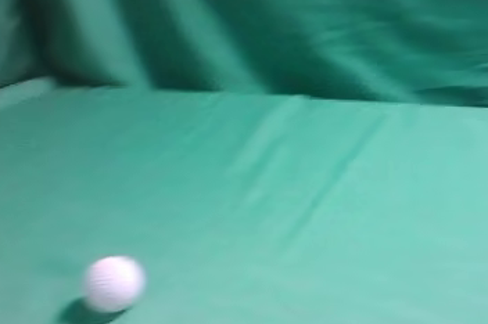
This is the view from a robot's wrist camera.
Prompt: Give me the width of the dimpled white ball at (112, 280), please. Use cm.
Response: About 4.1 centimetres

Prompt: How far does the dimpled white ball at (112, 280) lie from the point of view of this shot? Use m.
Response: About 0.483 metres

